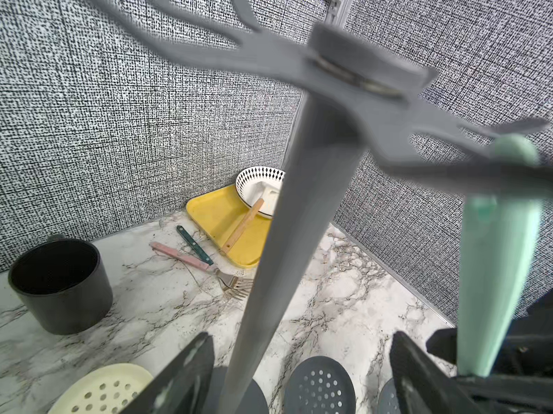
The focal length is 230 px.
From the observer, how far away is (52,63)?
1.016ft

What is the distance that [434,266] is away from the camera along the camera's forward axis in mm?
551

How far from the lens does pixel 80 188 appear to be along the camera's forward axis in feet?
1.33

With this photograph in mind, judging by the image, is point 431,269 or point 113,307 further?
point 431,269

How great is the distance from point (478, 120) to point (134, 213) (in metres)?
0.70

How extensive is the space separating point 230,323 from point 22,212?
0.34 m

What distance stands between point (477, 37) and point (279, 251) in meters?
0.57

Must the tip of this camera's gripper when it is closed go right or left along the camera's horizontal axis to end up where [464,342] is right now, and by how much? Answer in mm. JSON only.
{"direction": "right", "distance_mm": 61}

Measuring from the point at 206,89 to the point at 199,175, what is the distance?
0.18 metres

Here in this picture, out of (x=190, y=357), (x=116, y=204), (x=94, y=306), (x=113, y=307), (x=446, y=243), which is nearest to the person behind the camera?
(x=190, y=357)

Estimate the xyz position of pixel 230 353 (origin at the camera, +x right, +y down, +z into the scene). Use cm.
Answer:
(-6.9, 21.1, 36.0)

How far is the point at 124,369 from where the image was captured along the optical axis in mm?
285

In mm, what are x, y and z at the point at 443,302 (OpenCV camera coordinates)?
(435, 232, 561)

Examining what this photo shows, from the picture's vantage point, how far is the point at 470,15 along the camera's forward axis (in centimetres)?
39.0

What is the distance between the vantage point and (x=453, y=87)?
1.418 ft

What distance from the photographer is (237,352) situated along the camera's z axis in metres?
0.13

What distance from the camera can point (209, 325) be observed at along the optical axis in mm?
381

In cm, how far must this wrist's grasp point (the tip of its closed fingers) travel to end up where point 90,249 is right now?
34.5

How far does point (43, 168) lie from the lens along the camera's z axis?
14.22 inches

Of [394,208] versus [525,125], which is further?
[394,208]

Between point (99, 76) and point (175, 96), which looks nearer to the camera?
point (99, 76)

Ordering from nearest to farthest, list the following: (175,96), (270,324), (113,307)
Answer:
(270,324) → (113,307) → (175,96)

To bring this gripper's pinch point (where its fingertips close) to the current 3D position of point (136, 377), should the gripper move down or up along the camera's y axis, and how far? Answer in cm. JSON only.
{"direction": "down", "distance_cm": 14.0}

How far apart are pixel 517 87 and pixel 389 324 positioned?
47.7cm

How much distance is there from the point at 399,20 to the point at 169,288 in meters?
0.66

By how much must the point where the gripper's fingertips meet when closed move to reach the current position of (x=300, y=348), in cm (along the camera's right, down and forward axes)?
(3.4, 17.5, 29.6)

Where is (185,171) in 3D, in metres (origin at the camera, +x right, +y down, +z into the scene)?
(-0.194, -0.071, 0.523)
